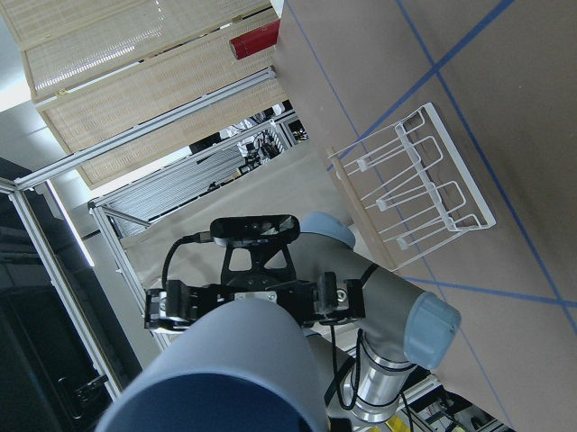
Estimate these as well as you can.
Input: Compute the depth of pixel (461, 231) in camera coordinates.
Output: about 0.77 m
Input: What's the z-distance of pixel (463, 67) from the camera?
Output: about 0.57 m
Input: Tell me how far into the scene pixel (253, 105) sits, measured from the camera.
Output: about 1.86 m
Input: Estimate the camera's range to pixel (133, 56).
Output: about 1.74 m
